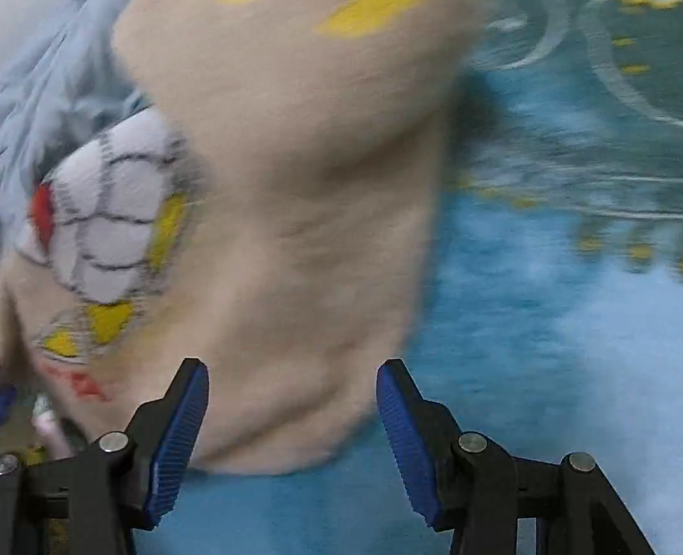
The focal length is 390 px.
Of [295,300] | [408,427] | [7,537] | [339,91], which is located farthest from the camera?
[295,300]

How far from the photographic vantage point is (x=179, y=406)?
0.289 ft

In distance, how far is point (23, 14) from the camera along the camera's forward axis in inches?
30.81

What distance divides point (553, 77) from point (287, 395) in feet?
0.723

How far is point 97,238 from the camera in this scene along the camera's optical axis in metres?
0.185

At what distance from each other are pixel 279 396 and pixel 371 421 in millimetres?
54

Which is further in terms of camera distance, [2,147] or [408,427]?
[2,147]

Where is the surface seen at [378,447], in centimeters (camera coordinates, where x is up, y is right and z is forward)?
(-9.3, 2.3, 20.3)

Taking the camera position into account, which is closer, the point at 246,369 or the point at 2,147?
the point at 246,369

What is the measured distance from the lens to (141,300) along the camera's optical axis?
198 mm

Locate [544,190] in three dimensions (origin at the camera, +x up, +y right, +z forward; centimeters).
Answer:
(4.1, 10.1, 17.2)

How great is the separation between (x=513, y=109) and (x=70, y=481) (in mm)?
233

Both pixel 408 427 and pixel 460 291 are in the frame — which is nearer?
pixel 408 427

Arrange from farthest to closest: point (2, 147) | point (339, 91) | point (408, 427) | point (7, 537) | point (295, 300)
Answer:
point (2, 147)
point (295, 300)
point (339, 91)
point (408, 427)
point (7, 537)

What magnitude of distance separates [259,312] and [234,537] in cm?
20.3

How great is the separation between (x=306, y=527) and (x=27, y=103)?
0.735 meters

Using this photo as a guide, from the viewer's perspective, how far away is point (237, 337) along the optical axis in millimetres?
188

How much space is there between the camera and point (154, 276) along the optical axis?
0.193m

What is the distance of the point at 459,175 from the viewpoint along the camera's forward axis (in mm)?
197

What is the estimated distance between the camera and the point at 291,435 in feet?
0.669

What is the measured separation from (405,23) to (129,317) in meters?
0.206

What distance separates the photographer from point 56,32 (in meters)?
0.488

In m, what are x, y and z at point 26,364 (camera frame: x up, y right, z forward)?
(-0.070, -0.237, 0.223)
